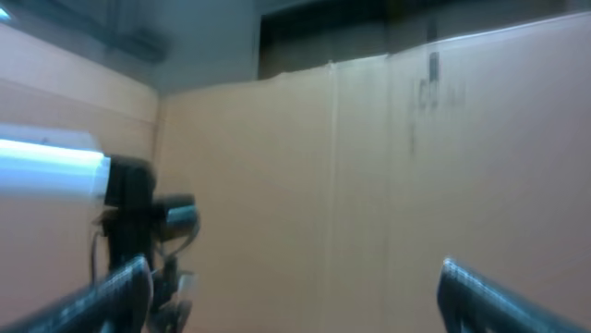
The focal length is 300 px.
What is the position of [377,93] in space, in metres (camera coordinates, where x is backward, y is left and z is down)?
(-0.702, -0.198, -0.167)

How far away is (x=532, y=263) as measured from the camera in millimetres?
527

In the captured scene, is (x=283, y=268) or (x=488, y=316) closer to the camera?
(x=488, y=316)

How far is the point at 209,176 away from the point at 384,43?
61.0 cm

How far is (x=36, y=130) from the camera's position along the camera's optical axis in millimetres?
742

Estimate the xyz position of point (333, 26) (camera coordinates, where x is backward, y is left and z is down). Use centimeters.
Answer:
(-77.1, -10.6, -35.8)

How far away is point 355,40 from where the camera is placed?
73.8cm

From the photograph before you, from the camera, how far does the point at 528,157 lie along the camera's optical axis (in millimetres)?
547

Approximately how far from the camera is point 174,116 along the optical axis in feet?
3.344

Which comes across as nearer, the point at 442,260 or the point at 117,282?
the point at 117,282

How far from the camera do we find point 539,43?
55.6 centimetres

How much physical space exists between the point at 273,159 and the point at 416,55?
0.428m

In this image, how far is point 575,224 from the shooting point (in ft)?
1.657

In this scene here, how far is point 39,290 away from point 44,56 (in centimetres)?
59.0

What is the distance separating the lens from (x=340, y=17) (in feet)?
2.506

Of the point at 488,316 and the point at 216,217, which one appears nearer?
the point at 488,316

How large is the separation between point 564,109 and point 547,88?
48 millimetres

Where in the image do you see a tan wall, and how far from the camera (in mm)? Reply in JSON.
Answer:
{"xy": [370, 185], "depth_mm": 689}
